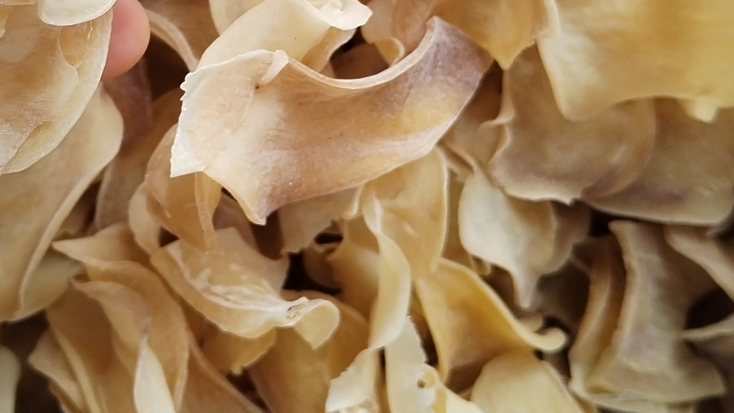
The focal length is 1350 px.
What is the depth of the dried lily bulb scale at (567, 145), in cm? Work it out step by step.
Edges: (497, 120), (655, 120)
Physical size ≈ 3.3 cm
Size in the image = 655 - 497 = 158 px
Depth = focal length × physical size / size in the image = 1350 × 3.3 / 158 = 28.2 cm
